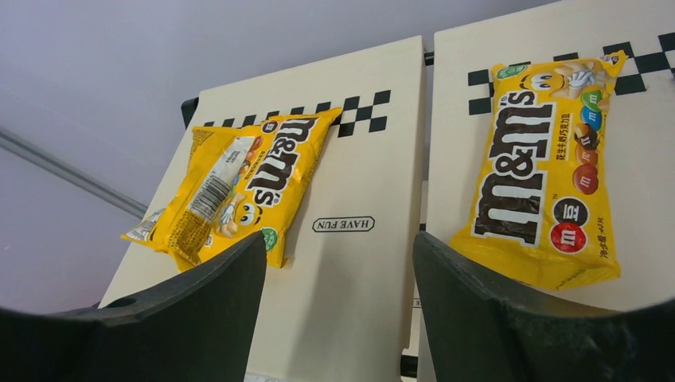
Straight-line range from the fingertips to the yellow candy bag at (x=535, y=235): 8 cm.
